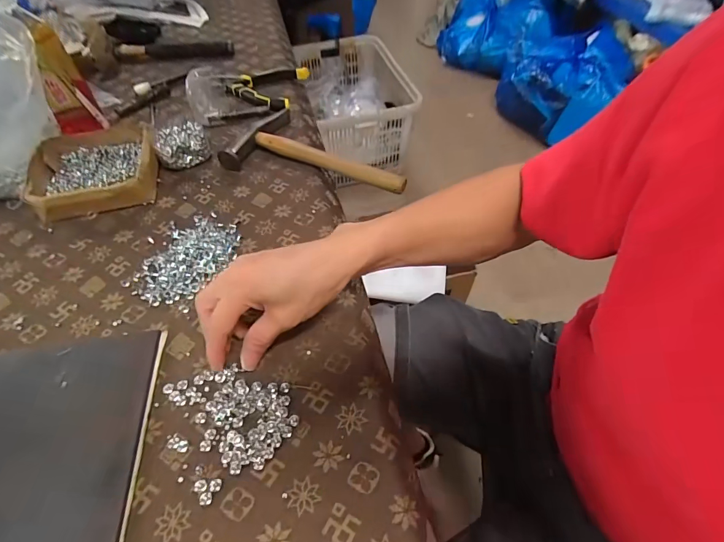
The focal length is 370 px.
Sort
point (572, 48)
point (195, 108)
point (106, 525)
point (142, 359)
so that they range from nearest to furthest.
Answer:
point (106, 525)
point (142, 359)
point (195, 108)
point (572, 48)

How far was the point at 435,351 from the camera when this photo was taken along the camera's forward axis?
469 millimetres

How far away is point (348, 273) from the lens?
31.7cm

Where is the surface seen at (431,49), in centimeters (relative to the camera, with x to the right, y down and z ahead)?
(44.4, -142.1, 239.3)

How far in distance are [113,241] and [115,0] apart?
726 millimetres

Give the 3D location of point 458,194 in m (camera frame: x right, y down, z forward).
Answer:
(0.091, -0.073, 0.355)

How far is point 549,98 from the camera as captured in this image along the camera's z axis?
1.621 meters

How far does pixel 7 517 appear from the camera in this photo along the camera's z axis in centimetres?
26.7

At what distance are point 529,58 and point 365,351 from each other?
5.837 feet

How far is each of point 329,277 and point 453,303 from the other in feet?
0.902

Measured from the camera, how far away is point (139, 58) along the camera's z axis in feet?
2.270

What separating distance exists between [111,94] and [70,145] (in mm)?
181

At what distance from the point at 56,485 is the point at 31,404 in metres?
0.077

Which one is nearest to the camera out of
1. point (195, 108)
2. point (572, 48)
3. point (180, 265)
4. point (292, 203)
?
point (180, 265)

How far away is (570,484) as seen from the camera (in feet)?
1.231

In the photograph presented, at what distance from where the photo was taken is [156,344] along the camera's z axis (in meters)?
0.350

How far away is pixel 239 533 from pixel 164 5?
1035 mm

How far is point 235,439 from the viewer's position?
0.299m

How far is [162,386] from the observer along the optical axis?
327 millimetres

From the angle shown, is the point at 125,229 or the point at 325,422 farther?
the point at 125,229

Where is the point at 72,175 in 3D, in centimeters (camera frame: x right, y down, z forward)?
(-37.7, -12.4, 48.4)

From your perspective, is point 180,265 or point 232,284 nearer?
point 232,284
